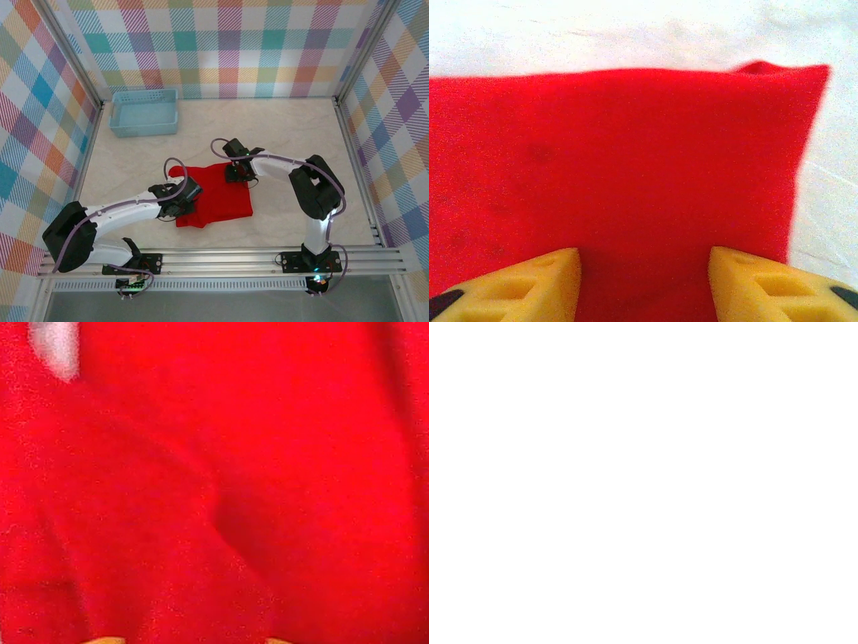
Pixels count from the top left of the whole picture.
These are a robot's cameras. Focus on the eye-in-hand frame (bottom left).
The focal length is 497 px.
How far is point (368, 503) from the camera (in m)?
0.12
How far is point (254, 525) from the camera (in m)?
0.12
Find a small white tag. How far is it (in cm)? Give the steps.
Location: (56, 335)
Edge pixels: (29, 339), (78, 339)
Apparent span = 78 - 29 = 49 px
Real span ~ 1.1 cm
Distance from the camera = focal length * real span / apparent span = 497 * 1.1 / 49 = 11.2 cm
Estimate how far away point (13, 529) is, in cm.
11.7
